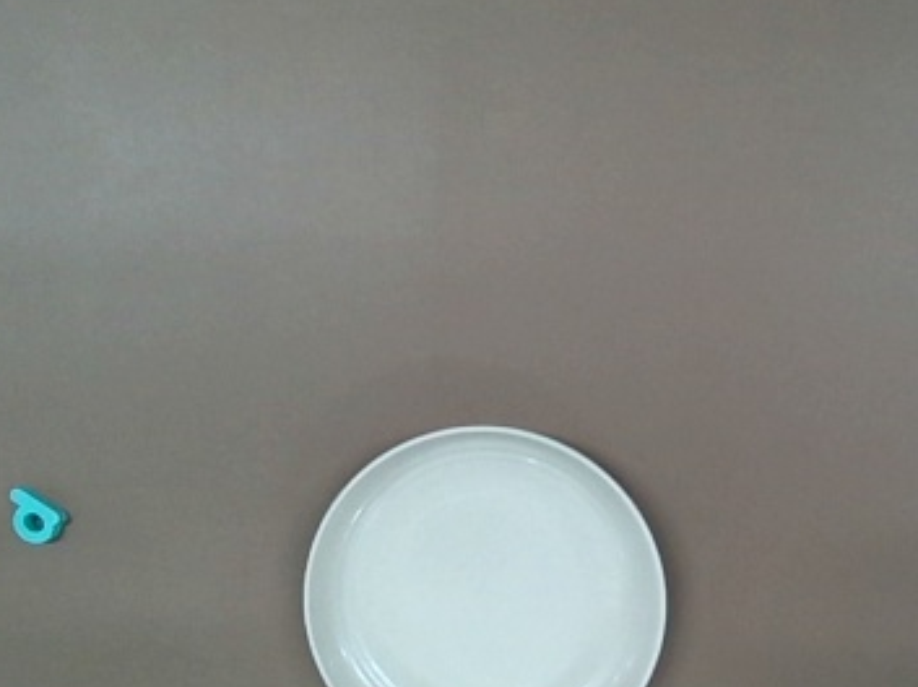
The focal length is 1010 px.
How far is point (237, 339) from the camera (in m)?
0.559
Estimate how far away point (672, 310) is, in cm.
55.0
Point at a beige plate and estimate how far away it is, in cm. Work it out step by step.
Location: (485, 605)
Edge pixels: (302, 603), (667, 603)
Apparent span = 667 − 302 = 365 px
Actual span ≈ 20.0 cm
Distance = focal length × actual span ÷ apparent span = 1010 × 20.0 ÷ 365 = 55.3 cm
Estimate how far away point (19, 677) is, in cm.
58.9
